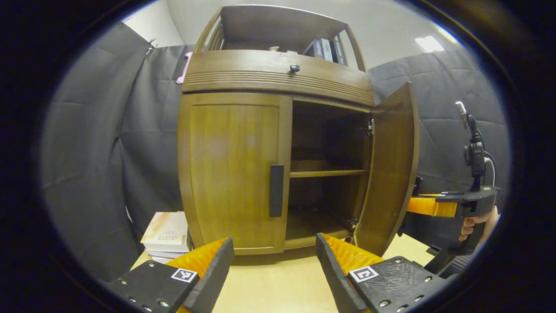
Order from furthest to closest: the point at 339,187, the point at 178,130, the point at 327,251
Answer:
the point at 339,187 > the point at 178,130 > the point at 327,251

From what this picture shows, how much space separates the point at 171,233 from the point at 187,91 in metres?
0.54

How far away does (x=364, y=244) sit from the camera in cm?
43.9

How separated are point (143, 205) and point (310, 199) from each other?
112.7cm

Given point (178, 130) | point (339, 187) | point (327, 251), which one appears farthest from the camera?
point (339, 187)

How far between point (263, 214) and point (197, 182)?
0.680ft

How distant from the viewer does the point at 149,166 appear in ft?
2.52

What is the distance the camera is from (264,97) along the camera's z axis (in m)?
0.38

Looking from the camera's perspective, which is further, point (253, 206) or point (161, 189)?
point (161, 189)

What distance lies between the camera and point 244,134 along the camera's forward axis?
0.38m

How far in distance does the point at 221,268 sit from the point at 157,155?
999 mm

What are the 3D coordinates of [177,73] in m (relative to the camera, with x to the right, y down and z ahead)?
(-0.681, -0.665, 0.790)

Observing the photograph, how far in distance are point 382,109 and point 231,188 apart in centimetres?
52.1

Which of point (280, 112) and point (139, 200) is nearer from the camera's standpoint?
point (280, 112)

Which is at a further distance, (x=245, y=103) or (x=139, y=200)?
(x=139, y=200)

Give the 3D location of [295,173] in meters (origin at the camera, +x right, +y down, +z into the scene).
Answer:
(0.050, 0.052, 0.436)

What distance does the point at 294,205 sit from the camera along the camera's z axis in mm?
828

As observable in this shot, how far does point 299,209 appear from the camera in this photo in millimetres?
805

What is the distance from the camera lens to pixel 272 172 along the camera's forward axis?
0.37m

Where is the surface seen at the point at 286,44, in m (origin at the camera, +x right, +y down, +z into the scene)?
(0.053, -0.706, 0.667)

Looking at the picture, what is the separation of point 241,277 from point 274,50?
41.29 inches

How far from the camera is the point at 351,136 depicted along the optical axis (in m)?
0.58

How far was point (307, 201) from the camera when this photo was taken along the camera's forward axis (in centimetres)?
85.0
